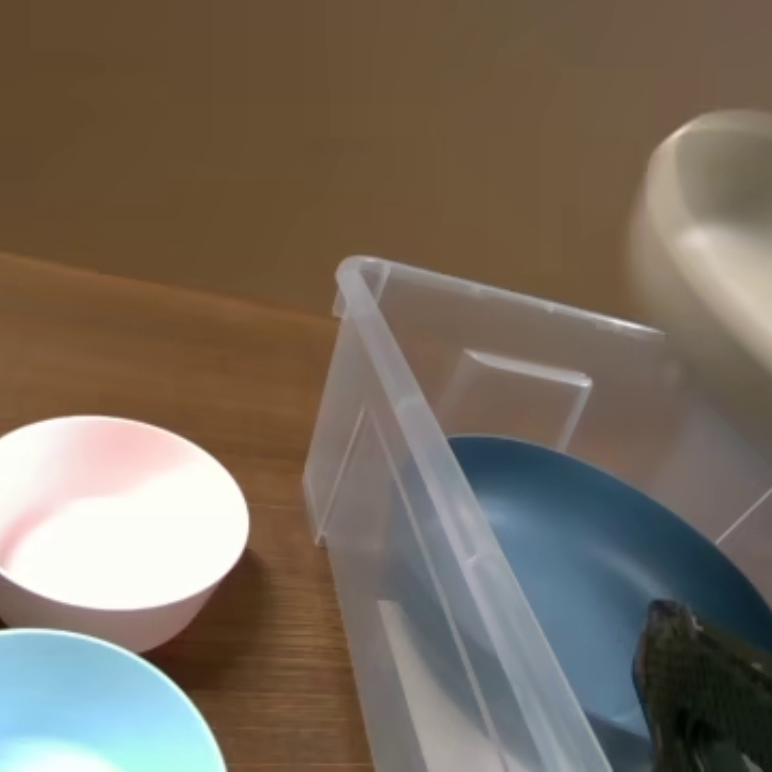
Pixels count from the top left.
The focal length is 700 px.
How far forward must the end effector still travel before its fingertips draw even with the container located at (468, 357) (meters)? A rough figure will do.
Something like 0.31 m.

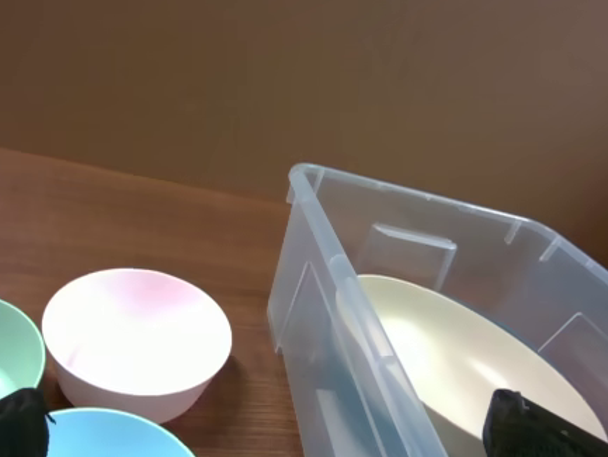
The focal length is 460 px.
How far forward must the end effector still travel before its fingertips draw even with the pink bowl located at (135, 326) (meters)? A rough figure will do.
Something like 0.21 m.

